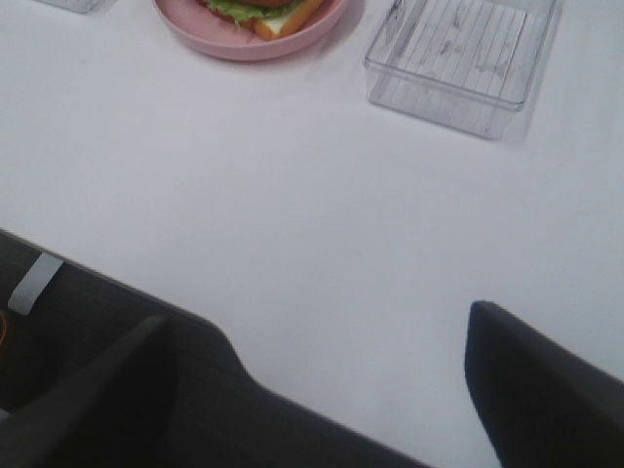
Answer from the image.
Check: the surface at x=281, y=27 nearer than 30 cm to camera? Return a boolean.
false
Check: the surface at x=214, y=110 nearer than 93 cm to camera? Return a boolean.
true
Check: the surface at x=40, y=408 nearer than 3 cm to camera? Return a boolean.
false
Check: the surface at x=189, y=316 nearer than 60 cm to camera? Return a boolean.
true
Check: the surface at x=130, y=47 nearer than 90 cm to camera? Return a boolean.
true
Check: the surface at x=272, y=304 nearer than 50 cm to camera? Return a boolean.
true
